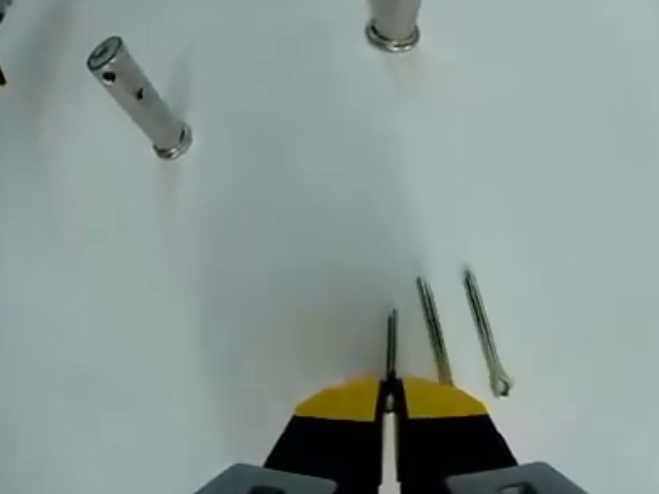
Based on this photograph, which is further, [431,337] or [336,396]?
[431,337]

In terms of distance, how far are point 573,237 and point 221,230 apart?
0.491ft

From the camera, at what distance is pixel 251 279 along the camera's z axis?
0.441 feet

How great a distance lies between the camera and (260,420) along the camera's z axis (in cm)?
12.4

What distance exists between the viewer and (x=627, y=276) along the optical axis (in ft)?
0.422

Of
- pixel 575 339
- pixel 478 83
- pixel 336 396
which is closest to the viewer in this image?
pixel 336 396

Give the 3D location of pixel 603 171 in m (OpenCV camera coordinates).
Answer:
(0.135, -0.036, 0.139)

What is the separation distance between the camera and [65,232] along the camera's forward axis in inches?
5.52

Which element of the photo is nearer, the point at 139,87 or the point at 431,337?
the point at 139,87

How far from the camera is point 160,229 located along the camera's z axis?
13.9 centimetres

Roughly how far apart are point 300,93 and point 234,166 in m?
0.043

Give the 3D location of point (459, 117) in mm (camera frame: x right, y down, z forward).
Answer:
(57, -57, 145)

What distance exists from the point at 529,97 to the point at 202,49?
16.7cm

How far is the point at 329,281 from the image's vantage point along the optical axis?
13.3 centimetres

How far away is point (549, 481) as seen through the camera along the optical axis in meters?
0.047

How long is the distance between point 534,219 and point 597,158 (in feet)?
0.185

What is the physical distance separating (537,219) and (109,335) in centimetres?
19.0

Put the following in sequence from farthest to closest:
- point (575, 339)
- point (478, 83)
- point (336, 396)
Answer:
point (478, 83) → point (575, 339) → point (336, 396)

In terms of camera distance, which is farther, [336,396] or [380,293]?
[380,293]

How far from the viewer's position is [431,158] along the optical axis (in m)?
0.141

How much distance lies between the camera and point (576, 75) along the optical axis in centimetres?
15.0

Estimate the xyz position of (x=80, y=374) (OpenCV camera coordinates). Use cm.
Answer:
(-11.5, 5.9, 12.8)

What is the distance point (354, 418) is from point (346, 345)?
44 millimetres
